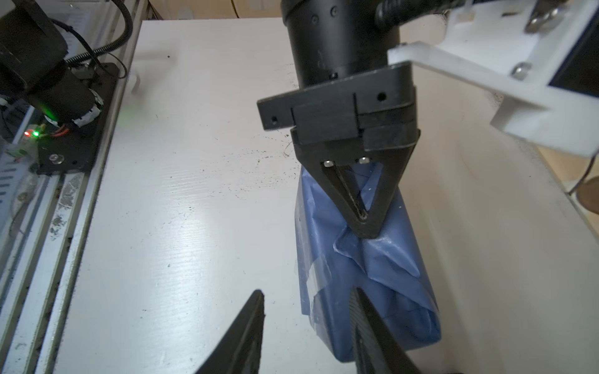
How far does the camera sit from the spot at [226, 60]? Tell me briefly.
The spot at [226, 60] sits about 419 millimetres away.
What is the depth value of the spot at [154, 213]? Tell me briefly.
Its depth is about 284 millimetres.
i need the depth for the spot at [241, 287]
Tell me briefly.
Roughly 255 millimetres.
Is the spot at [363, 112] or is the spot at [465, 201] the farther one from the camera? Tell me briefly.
the spot at [465, 201]
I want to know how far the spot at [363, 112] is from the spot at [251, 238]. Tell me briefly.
~236 millimetres
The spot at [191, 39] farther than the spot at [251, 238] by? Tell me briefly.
160 millimetres, approximately.
